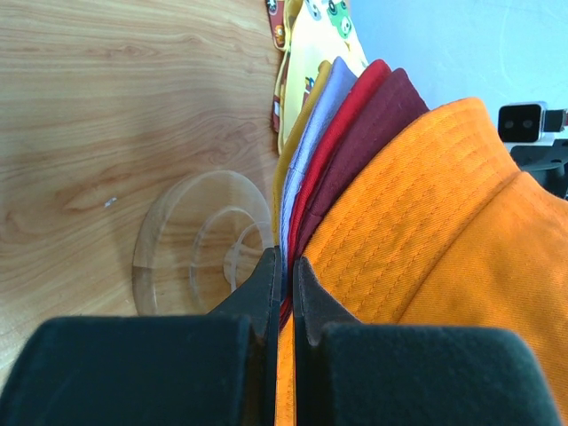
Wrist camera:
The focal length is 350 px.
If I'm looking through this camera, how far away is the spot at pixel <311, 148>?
approx. 14.6 cm
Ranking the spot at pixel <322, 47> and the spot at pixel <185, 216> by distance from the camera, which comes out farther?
the spot at pixel <322, 47>
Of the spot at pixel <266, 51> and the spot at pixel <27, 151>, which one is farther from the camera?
the spot at pixel <266, 51>
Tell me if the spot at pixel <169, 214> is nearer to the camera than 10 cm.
no
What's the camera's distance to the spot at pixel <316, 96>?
approx. 15.9 cm
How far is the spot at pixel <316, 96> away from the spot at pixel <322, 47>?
approx. 32.9 cm
